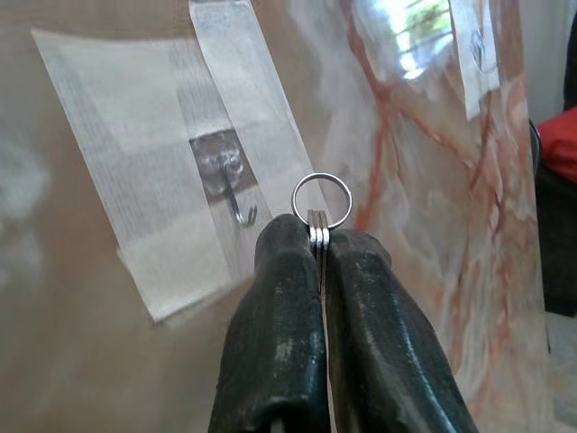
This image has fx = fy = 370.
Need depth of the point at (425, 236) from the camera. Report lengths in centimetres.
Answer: I'd estimate 26.5 centimetres.
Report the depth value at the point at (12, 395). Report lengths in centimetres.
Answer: It's 10.0 centimetres away.
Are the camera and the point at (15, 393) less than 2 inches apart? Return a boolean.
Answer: False
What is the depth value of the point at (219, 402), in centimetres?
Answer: Looks like 5.6 centimetres.
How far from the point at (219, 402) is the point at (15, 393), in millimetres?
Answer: Straight line: 81 millimetres.
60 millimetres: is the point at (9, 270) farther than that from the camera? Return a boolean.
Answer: True
